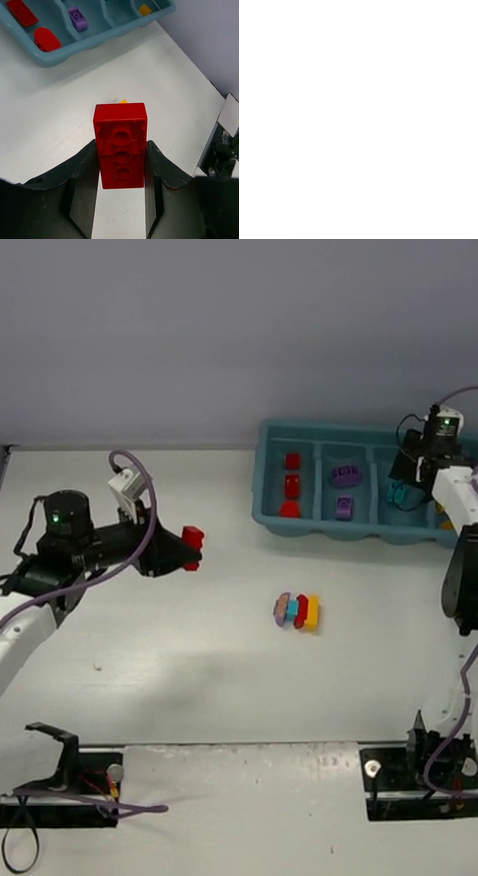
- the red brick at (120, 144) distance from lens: 11.8 centimeters
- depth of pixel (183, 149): 53.3 centimeters
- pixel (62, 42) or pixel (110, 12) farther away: Pixel (110, 12)
